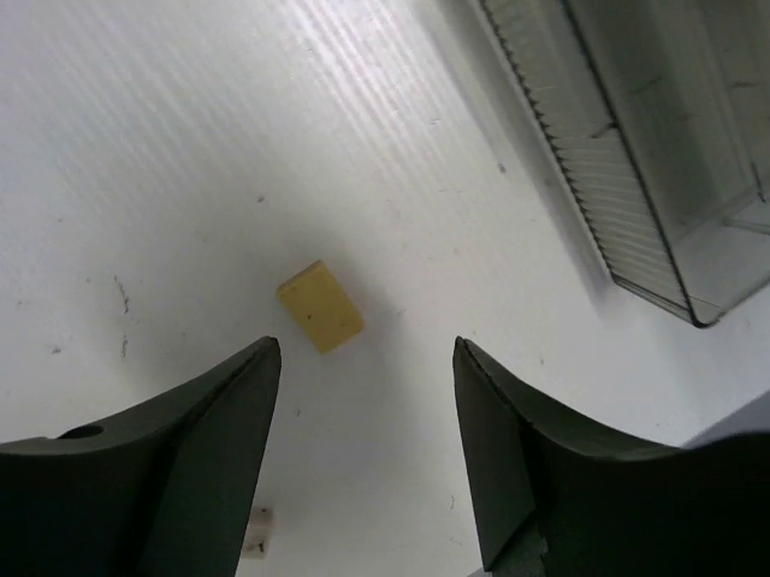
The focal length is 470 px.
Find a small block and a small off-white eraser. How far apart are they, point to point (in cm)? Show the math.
Small block: pixel (314, 297), depth ≈ 18.9 cm
Small off-white eraser: pixel (260, 519), depth ≈ 22.5 cm
Difference in the image plane ≈ 11.2 cm
Depth difference = 22.5 - 18.9 = 3.6 cm
Total distance = √(difference in the image plane² + depth difference²) = √(11.2² + 3.6²) = 11.8 cm
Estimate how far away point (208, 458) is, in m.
0.089
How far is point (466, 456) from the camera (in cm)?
12.4
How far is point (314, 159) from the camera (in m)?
0.183
